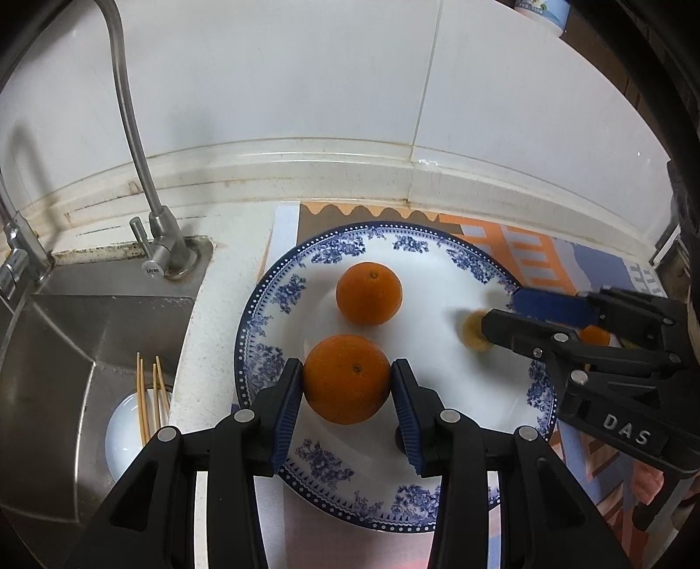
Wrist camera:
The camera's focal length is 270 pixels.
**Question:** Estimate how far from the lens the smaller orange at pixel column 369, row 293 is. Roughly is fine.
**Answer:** 0.15 meters

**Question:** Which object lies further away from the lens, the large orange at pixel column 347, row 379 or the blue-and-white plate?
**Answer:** the blue-and-white plate

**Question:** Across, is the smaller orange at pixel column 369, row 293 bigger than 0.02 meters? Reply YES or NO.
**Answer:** YES

